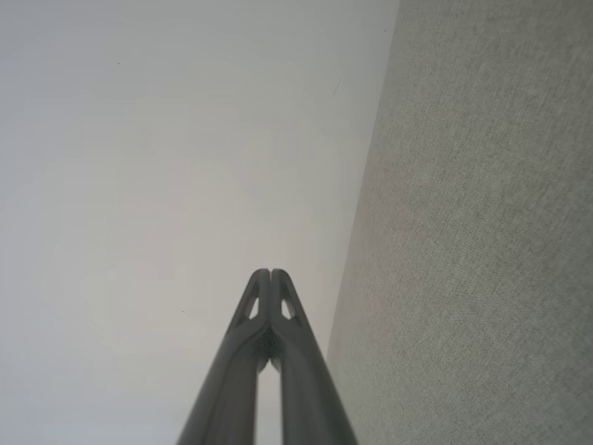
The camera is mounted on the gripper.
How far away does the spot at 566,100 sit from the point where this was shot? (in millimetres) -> ~138 millimetres
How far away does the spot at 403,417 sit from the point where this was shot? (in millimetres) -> ~239 millimetres
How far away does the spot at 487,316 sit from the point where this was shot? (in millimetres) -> ~166 millimetres
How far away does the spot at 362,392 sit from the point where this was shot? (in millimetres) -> ~320 millimetres
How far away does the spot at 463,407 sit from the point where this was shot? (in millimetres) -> ~179 millimetres
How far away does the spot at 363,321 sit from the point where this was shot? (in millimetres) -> ~323 millimetres
